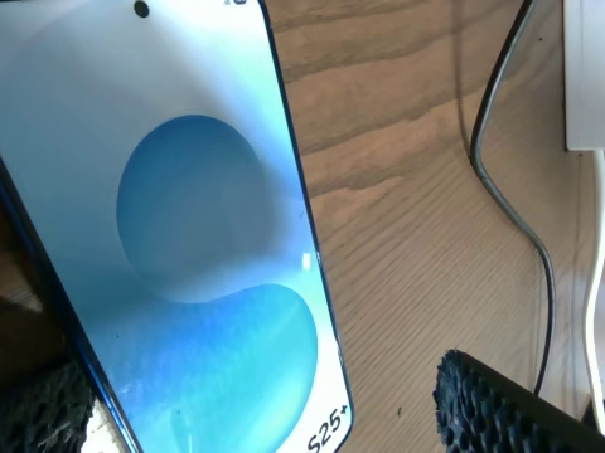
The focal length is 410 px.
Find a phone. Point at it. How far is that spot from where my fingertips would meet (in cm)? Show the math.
Where the fingertips would meet: at (262, 371), depth: about 9.5 cm
Phone: at (119, 93), depth: about 8.4 cm
Forward = object depth - fingertip depth = 8.4 - 9.5 = -1.1 cm
Right of the fingertips: about -3.0 cm
Down from the fingertips: about -6.1 cm
Distance = sqrt(forward^2 + right^2 + down^2) = sqrt((-1.1)^2 + (-3.0)^2 + (-6.1)^2) = 6.9 cm
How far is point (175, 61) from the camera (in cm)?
9.1
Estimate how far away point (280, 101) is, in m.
0.112
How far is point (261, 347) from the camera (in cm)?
12.0
